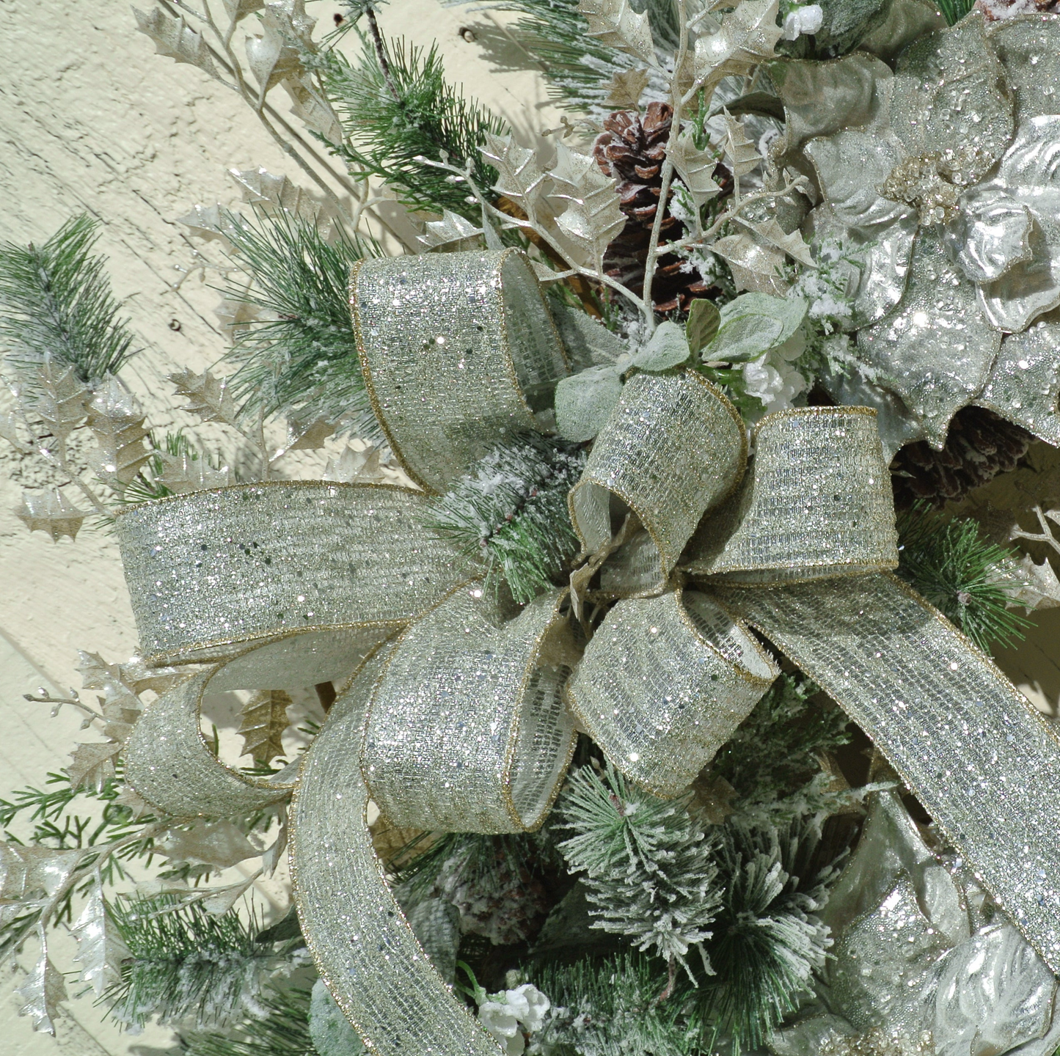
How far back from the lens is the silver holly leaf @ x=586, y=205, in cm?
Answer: Somewhere near 55.1 cm.
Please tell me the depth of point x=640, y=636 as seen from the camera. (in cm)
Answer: Its depth is about 57.2 cm.
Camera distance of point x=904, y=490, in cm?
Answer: It's about 64.7 cm away.
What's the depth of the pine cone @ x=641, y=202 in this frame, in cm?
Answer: 59.4 cm or so.
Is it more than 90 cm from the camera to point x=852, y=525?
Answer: Nope.
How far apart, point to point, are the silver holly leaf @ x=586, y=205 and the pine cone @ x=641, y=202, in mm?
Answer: It comes to 50 mm.
